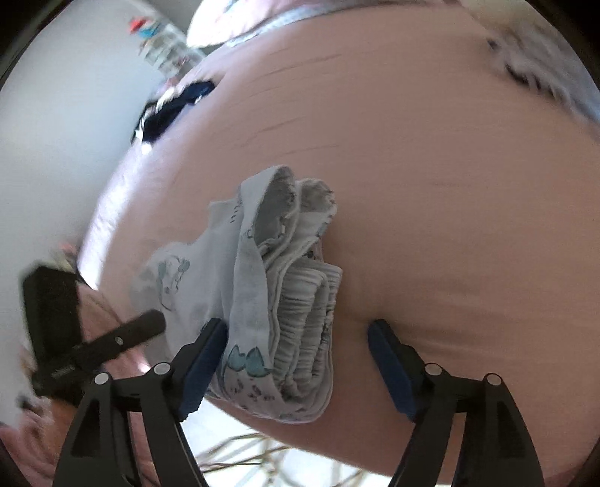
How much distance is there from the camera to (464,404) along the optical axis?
54 mm

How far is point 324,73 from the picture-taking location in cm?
20.5

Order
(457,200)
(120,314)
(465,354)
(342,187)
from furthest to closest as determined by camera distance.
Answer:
(120,314) > (342,187) > (457,200) > (465,354)

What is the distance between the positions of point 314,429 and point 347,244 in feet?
0.343

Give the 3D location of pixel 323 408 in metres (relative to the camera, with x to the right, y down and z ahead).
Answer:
(0.012, 0.073, 0.096)

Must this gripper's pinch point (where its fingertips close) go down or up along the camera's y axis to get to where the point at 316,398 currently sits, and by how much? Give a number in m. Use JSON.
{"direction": "down", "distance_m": 0.030}

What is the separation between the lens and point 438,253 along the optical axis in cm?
10.1

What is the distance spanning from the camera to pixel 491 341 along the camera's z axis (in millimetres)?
75

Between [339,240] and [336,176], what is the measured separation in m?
0.047

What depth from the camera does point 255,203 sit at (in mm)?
95

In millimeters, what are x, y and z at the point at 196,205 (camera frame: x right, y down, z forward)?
(-106, -56, 222)

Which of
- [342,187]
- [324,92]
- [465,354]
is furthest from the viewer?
[324,92]

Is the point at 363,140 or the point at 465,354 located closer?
the point at 465,354

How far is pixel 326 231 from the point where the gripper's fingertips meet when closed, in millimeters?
56

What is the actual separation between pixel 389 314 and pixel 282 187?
0.257ft

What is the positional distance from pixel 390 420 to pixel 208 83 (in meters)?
0.674

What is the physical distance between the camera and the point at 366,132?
14.7 centimetres

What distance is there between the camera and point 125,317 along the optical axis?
23.8 centimetres

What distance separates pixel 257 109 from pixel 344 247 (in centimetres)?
22.1

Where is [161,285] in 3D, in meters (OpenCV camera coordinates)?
(-0.100, 0.019, 0.148)

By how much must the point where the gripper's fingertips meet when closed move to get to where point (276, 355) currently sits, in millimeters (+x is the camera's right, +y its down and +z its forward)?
(-10, 3, -39)

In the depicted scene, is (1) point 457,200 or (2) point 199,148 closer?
(1) point 457,200

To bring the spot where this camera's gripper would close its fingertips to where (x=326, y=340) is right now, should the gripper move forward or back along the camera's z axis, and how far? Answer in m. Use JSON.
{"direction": "back", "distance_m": 0.026}

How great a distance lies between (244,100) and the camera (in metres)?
0.273

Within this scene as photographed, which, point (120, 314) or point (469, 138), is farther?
point (120, 314)

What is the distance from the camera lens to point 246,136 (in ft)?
0.729
